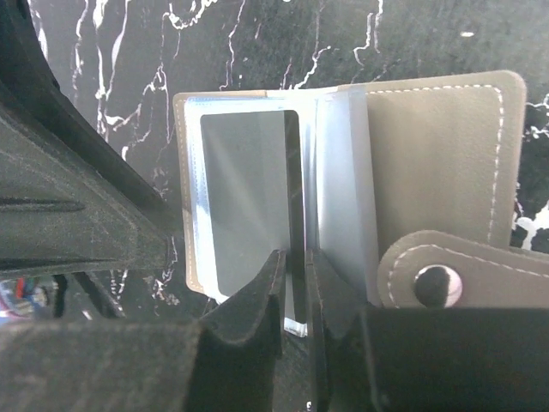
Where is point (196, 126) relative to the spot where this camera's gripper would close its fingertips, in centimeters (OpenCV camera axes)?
(-4.6, -5.8, 3.0)

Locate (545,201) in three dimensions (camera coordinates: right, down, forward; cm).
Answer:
(7.7, -0.1, 10.0)

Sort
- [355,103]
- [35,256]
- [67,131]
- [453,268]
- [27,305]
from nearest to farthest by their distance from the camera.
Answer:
[453,268]
[355,103]
[35,256]
[67,131]
[27,305]

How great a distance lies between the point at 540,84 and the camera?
3.79 inches

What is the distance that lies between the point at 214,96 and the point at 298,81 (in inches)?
1.76

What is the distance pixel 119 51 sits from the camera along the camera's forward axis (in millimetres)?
226

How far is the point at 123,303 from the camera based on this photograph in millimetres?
276

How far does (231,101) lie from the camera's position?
16.1cm

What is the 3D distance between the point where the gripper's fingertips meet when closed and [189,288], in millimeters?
95

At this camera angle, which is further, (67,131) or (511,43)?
(67,131)

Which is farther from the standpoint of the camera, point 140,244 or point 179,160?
point 179,160

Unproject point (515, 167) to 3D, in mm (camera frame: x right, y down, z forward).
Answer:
(64, -10, 94)

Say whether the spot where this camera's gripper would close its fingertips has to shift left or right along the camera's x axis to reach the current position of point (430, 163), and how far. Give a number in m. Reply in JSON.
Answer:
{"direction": "right", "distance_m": 0.037}

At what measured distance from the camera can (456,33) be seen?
0.108 meters

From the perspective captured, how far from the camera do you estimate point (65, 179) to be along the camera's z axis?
13.0cm

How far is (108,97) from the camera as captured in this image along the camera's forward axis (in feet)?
0.796

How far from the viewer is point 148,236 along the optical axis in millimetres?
140

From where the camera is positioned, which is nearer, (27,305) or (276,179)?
(276,179)

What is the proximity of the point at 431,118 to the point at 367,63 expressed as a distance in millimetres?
36

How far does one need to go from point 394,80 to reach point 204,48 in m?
0.103

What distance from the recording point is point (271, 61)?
15.5cm

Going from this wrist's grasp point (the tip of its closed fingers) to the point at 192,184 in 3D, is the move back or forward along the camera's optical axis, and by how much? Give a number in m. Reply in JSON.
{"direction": "forward", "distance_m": 0.040}

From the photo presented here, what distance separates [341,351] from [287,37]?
0.126m

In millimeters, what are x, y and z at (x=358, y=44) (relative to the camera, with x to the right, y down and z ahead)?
(30, -57, 129)

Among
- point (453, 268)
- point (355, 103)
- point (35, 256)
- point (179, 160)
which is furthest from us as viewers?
point (179, 160)

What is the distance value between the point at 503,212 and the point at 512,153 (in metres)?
0.016

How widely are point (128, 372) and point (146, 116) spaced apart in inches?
8.14
